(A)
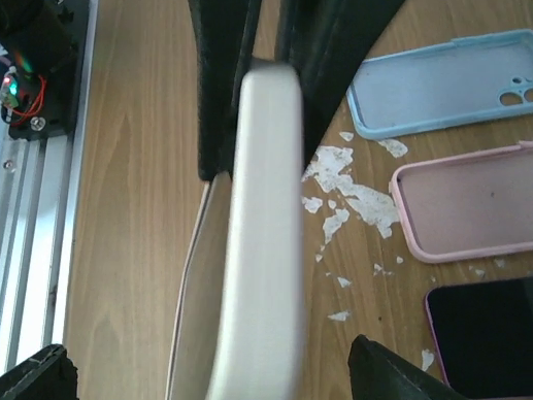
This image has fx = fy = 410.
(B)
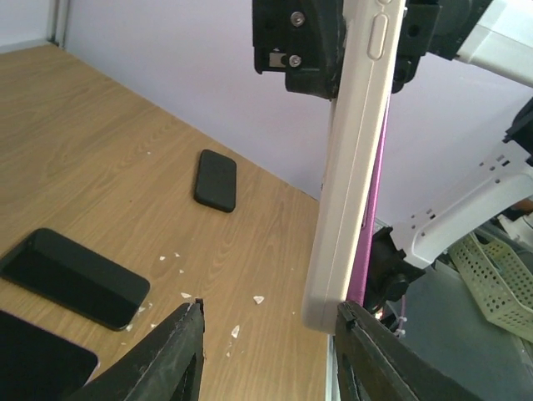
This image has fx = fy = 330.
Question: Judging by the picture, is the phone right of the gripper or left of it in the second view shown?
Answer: Left.

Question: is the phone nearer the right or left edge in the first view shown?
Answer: Right.

